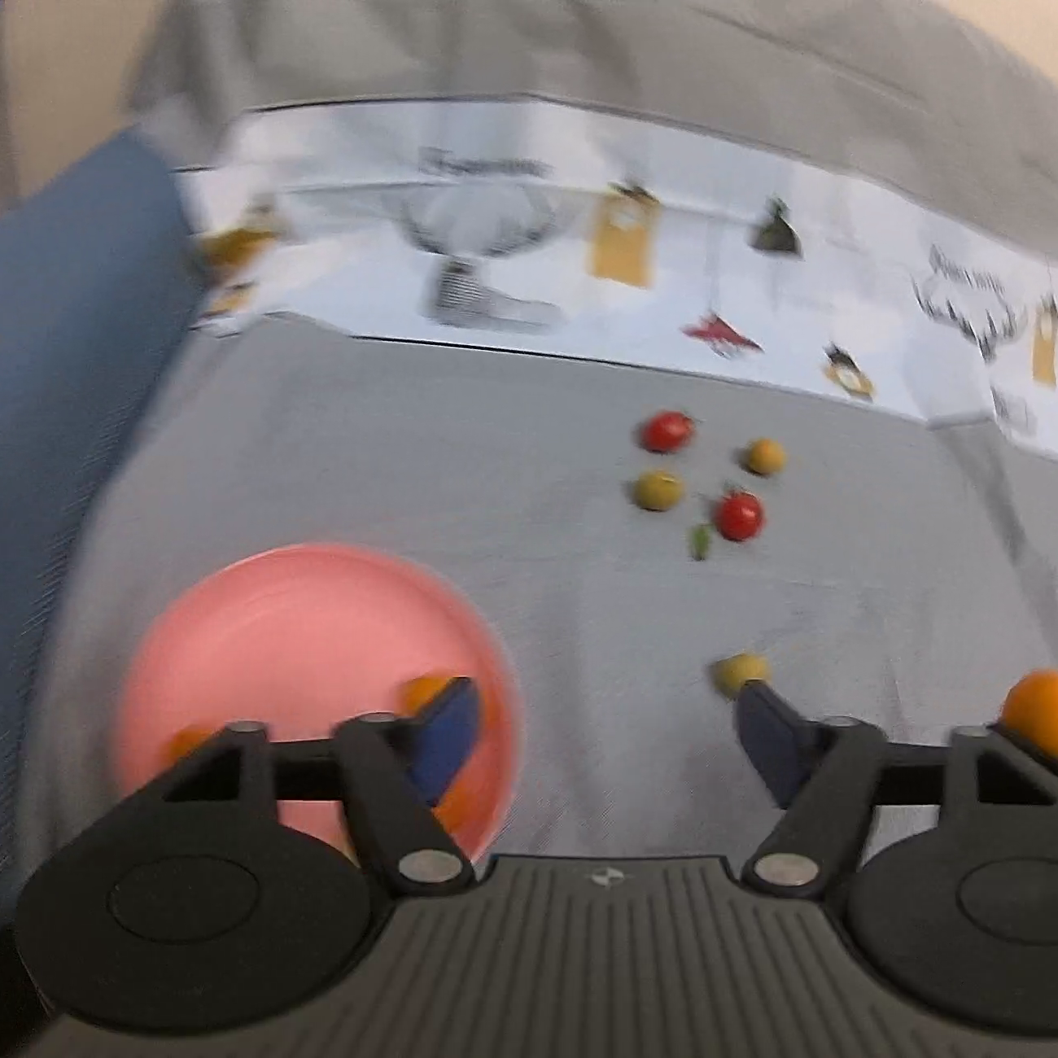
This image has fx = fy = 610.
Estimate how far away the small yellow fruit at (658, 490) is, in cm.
40.7
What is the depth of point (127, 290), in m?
0.295
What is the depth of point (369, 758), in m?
0.085
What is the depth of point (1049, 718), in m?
0.156
